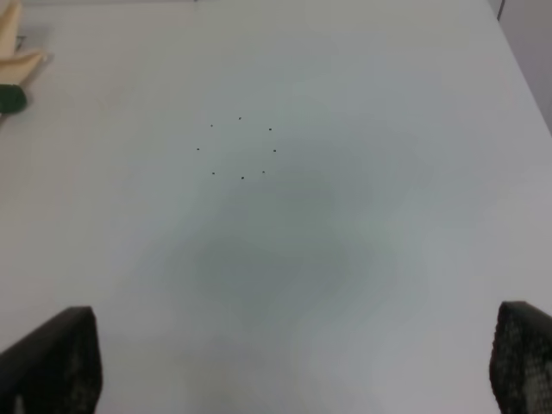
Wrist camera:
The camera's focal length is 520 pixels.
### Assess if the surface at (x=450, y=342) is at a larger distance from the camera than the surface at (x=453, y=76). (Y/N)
N

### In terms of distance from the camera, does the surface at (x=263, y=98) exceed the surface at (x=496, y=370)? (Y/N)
Y

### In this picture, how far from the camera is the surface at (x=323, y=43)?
25.0 inches

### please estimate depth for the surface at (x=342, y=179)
19.6 inches

